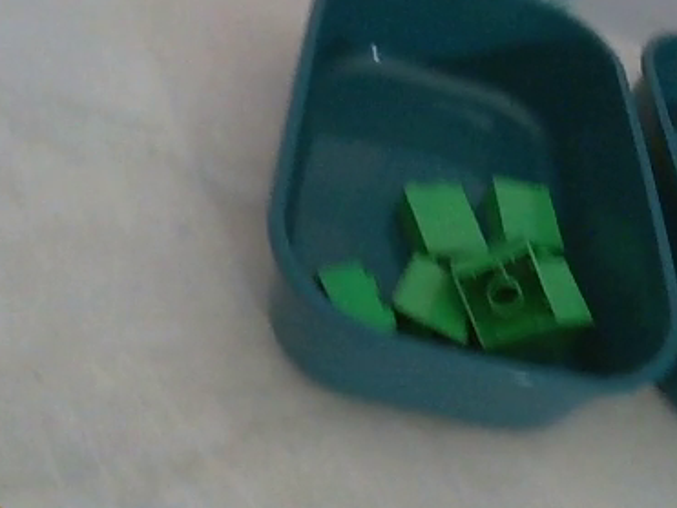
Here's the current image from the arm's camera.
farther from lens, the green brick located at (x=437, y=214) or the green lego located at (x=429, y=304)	the green brick
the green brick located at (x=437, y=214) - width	3.6 centimeters
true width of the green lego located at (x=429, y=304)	2.9 centimeters
